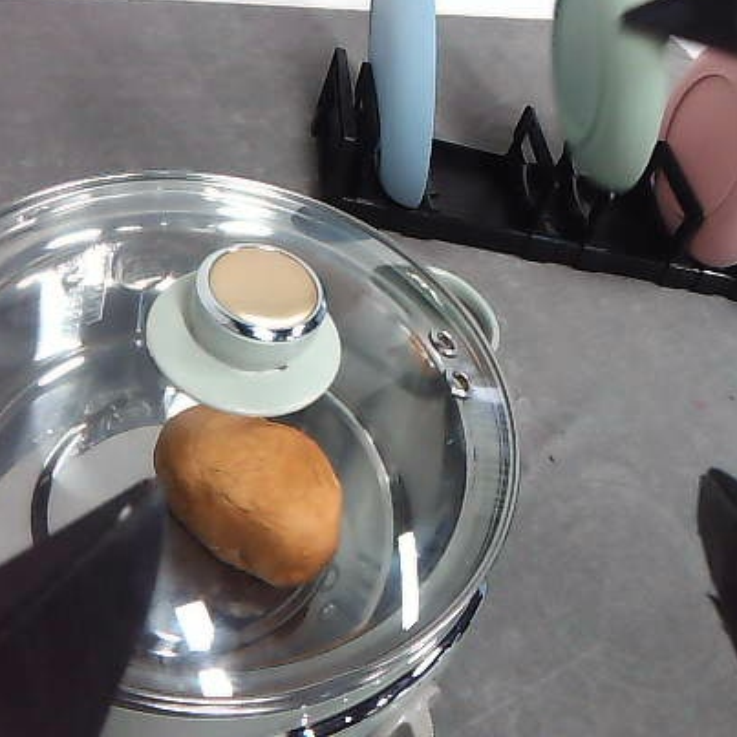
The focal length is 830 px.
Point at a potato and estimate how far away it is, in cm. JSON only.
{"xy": [251, 485], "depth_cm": 34.4}
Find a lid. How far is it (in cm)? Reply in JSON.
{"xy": [21, 399], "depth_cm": 37.1}
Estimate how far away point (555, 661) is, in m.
0.453
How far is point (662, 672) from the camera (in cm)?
47.2
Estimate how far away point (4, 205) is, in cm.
34.1
